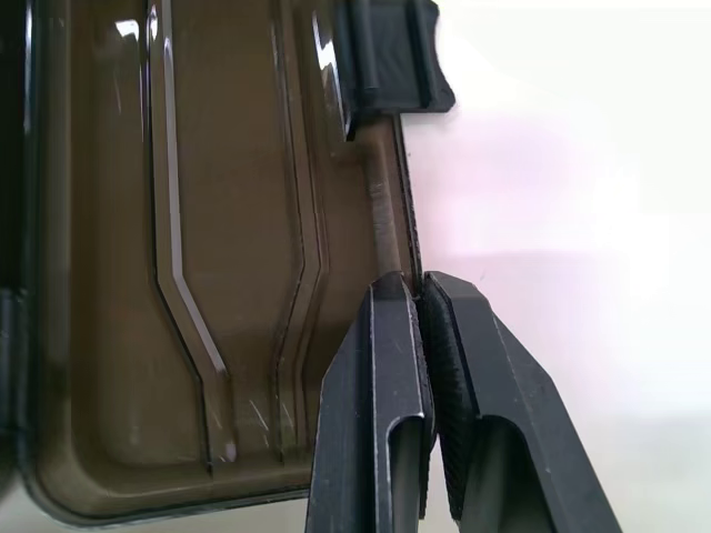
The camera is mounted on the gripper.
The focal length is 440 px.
### When you look at this picture and think about how far things are from the camera, which would you say is nearer, the spot at pixel (169, 274) or the spot at pixel (518, 408)?
the spot at pixel (518, 408)

### Find the distance between the spot at pixel (176, 224) and the camera. Roughly is fine.
10 cm

### Camera distance of the spot at pixel (20, 225)? Roughly is fine.
9 cm

### What is the distance between the camera and the spot at pixel (50, 154)? Roughly is fine.
10 cm

### What is the depth value of the spot at pixel (390, 148)? Roughly is fine.
11 cm

### How far does the camera sit from the spot at pixel (21, 211)? Roughly is fine.
9 cm

### Estimate the real-world distance between the spot at pixel (20, 225) and the spot at pixel (50, 154). Roughly is fine.
2 cm

